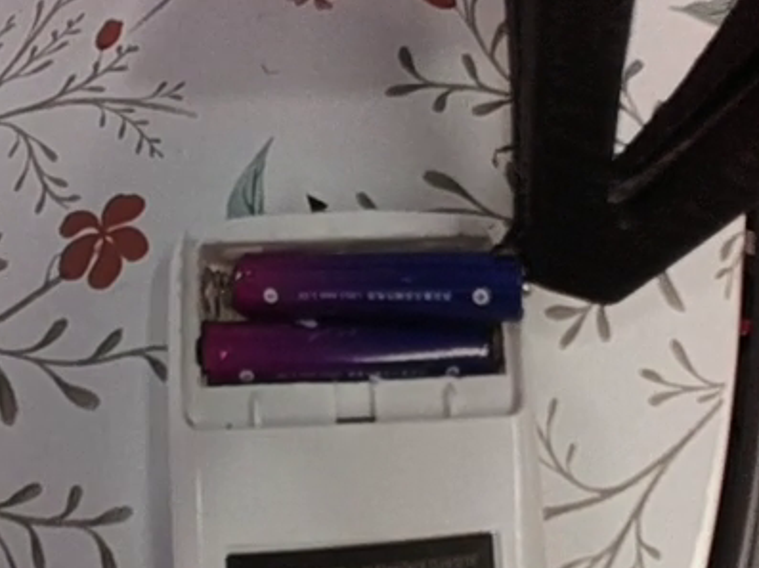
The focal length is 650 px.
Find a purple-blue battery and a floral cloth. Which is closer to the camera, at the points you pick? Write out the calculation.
Purple-blue battery: pixel (238, 354), depth ≈ 9.2 cm
Floral cloth: pixel (0, 106), depth ≈ 11.4 cm
Comparison: 9.2 < 11.4
Answer: purple-blue battery
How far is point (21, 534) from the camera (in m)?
0.099
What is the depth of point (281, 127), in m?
0.117
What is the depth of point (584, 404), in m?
0.110
